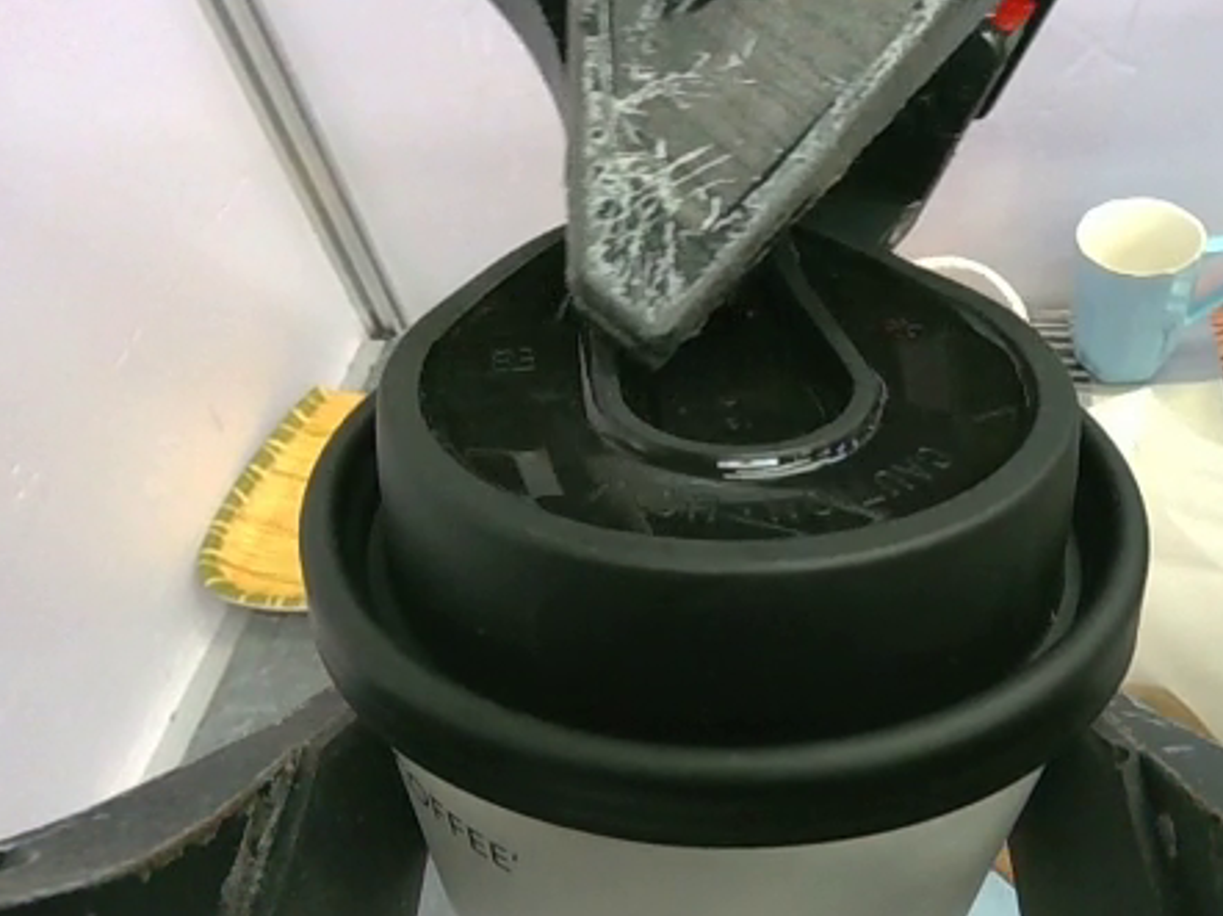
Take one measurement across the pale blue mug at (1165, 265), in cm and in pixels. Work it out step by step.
True size ~ 11.4 cm
Edge pixels: (1162, 368), (1167, 202)
Size in pixels = sqrt((1167 - 1162)**2 + (368 - 202)**2) = 166 px
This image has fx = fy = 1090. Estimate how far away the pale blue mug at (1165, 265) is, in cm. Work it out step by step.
Distance = focal length * true size / size in pixels = 1090 * 11.4 / 166 = 74.9 cm
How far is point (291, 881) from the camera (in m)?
0.091
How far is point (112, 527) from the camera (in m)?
0.681
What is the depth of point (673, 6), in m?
0.115
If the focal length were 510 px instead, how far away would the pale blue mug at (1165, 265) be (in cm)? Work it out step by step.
Distance = focal length * true size / size in pixels = 510 * 11.4 / 166 = 35.0 cm
